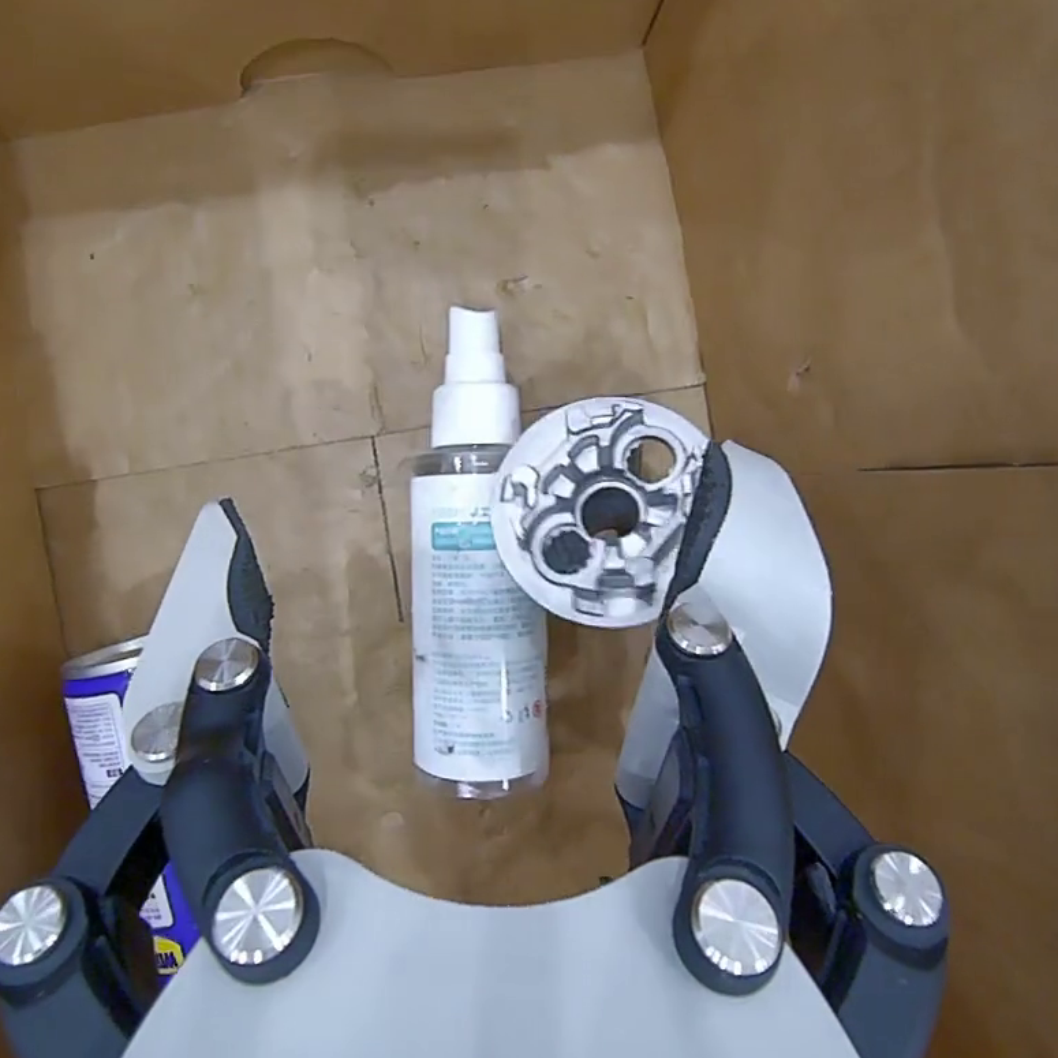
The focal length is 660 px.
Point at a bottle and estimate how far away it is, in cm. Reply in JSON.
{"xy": [478, 646], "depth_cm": 17.3}
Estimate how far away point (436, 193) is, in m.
0.21
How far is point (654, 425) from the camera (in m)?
0.16
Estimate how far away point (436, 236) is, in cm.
20.9
